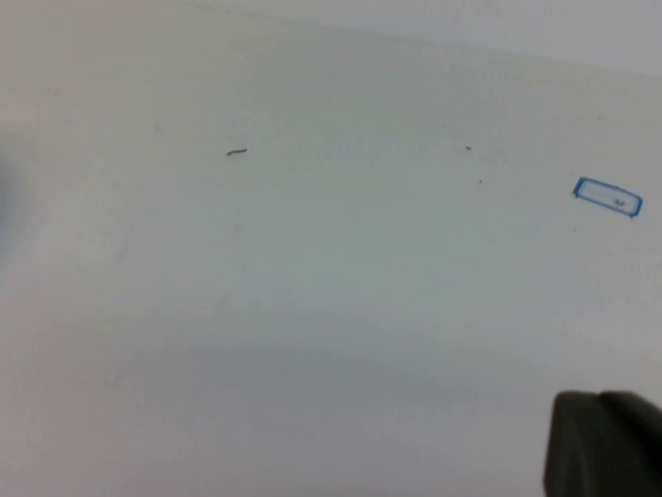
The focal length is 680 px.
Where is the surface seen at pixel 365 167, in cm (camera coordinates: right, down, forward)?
(1.9, -4.6, 38.6)

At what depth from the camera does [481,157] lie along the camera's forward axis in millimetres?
402

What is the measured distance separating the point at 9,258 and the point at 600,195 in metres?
0.31

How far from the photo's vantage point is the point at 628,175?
401 millimetres

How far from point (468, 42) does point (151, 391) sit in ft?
1.13

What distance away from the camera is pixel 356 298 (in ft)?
1.03

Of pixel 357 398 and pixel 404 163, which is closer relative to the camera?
pixel 357 398

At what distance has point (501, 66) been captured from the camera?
0.48 meters

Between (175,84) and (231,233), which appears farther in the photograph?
(175,84)

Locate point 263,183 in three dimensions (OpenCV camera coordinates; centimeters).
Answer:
(-3.6, -3.5, 36.7)

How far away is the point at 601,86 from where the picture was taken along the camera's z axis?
1.540 ft

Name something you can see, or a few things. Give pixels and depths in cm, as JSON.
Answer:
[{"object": "small blue-outlined rectangle", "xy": [607, 197], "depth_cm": 38.5}]

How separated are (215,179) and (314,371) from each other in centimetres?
13.4

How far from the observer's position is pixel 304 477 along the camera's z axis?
0.25 meters

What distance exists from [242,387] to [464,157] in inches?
8.00

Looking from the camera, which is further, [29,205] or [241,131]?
[241,131]

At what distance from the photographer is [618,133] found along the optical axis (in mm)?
431

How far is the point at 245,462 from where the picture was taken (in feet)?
0.82
